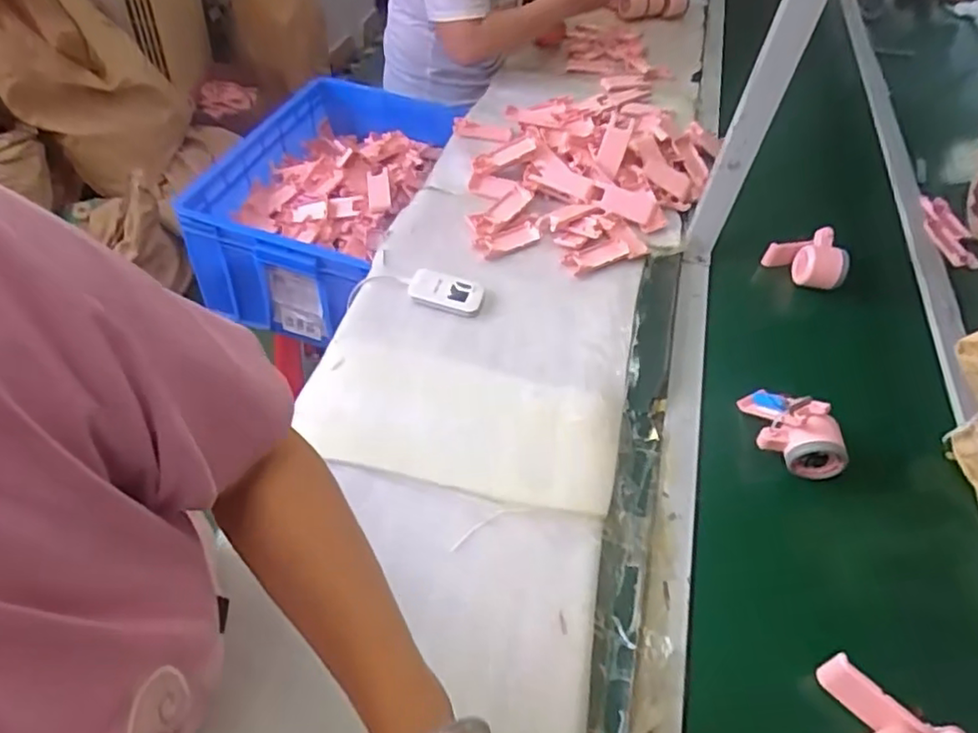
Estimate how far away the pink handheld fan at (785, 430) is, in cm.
70.5
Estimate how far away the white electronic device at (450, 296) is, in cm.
83.5
